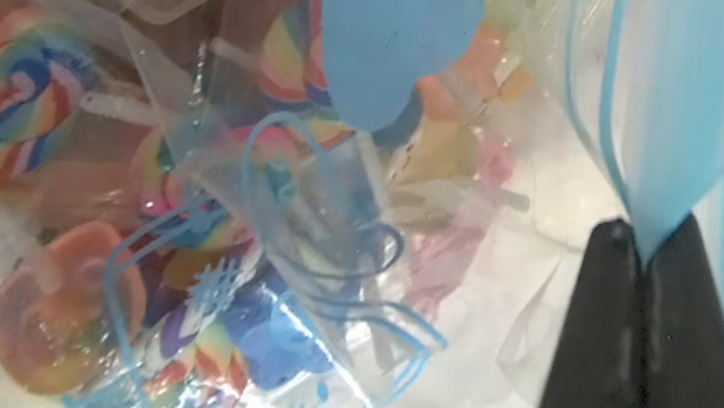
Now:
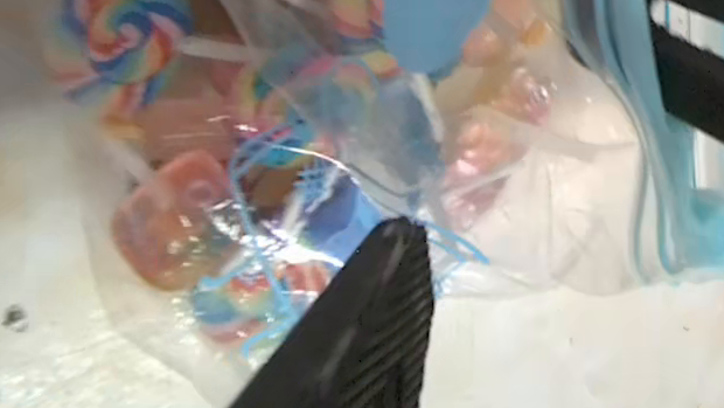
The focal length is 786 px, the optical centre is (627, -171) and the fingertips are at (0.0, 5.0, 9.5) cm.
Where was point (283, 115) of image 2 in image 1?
[191, 194]
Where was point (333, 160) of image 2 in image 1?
[251, 248]
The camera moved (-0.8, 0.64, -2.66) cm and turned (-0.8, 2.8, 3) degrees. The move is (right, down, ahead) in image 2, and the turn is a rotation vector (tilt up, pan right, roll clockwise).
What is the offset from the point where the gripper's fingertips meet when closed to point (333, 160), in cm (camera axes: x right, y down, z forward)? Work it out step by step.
In image 1: (251, 248)
Lens distortion: small
With the camera's turn undone = (251, 248) rotated by (0.8, -2.8, -3) degrees = (229, 264)
Parallax in x = 229 − 333 = -104 px
Pixels from centre = 229 − 627 = -398 px
Depth = (focal length × move right − pixels from centre × move ahead) / parallax = (786 × (-0.8) − (-398) × (-2.66)) / (-104) = (-628.8 − 1058.68) / (-104) = -1687.48 / (-104) = 16.2 cm
Right of the camera ≈ -6.1 cm
Down from the camera ≈ 6.4 cm
From the fingertips = (right, down, depth) − fingertips = (-6.1, 6.4, 16.2) − (0.0, 5.0, 9.5) = (-6.1, 1.4, 6.7) cm
Between the fingers? no
